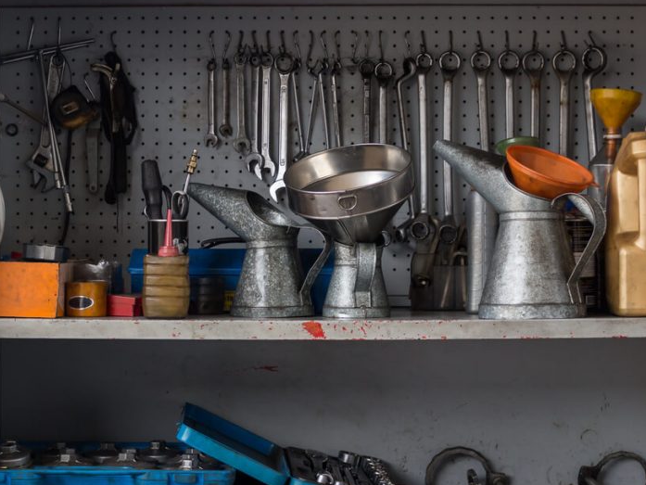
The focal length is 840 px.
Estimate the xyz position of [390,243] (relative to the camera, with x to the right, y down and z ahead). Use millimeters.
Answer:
(135, 2, 1686)

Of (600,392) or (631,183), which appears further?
(600,392)

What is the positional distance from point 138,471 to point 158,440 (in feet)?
1.07

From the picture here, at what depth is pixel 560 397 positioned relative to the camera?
170 cm

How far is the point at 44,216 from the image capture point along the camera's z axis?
1.71 m

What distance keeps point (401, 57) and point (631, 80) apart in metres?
0.46

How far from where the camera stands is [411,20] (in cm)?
171

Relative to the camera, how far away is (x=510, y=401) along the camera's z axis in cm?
170

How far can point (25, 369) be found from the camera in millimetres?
1707

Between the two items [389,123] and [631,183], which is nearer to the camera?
[631,183]

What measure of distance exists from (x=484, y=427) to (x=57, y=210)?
0.97 metres

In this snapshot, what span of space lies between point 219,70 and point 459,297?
2.16 feet

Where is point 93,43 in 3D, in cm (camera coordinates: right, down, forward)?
(-46, -40, 170)

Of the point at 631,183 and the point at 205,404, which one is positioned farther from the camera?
the point at 205,404

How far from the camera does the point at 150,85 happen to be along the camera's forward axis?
5.62ft

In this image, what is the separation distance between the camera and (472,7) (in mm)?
1711

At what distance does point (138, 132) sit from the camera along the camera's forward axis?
1.71 m

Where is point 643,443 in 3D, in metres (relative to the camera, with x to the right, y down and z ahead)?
(0.65, 0.41, 1.69)

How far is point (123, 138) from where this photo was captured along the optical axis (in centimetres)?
168

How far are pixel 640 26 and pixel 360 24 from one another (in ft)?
1.85

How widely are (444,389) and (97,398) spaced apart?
71cm
